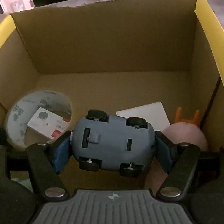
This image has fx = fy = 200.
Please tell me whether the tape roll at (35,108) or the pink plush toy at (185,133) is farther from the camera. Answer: tape roll
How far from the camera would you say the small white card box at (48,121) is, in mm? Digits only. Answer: 221
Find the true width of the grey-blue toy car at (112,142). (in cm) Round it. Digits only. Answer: 4
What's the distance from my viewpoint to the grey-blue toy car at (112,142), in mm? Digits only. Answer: 120
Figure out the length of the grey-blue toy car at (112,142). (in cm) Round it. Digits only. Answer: 6
